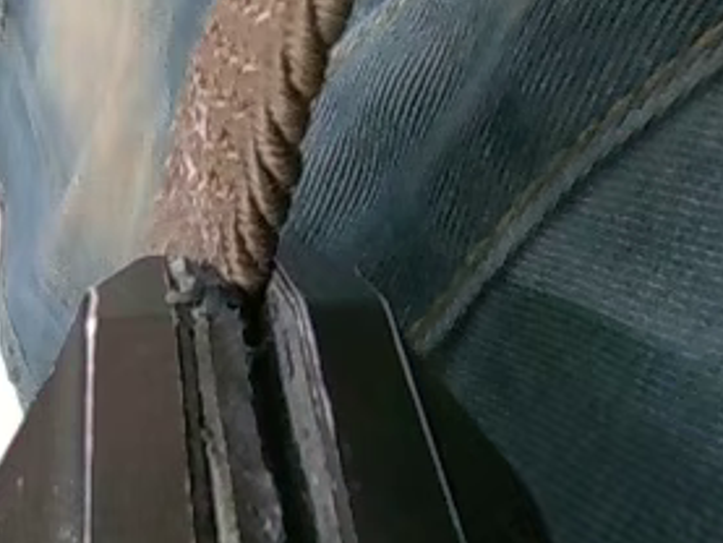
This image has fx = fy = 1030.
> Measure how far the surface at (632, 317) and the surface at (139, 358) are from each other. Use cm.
Looks like 5 centimeters.
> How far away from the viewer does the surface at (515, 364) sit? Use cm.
The depth is 12 centimeters.
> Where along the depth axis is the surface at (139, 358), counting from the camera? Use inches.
Approximately 3 inches.
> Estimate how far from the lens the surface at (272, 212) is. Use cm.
It's about 8 centimeters away.
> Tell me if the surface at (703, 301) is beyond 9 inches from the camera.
No
